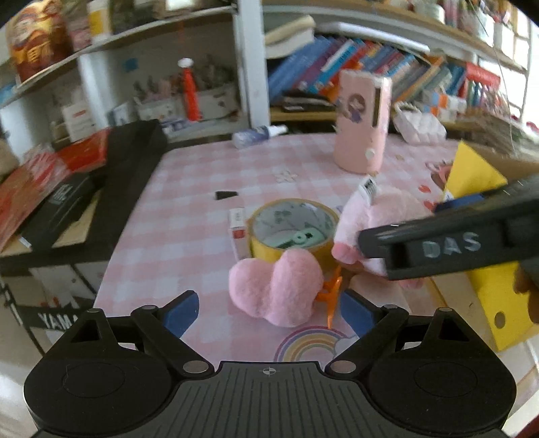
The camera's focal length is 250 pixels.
Prompt: Judging by the image, how wide do you think the small plush located at 278,292 is? Report lengths in millimetres. A rough figure will do.
Response: 51 mm.

Prompt: In terms of depth, which comes first from the camera: the white quilted purse located at 418,128 or the small plush located at 278,292?
Response: The small plush.

Prompt: Compute the depth of the pink cylinder located at 366,93 in camera coordinates. Report lengths in millimetres. A rough figure will do.
Response: 300 mm.

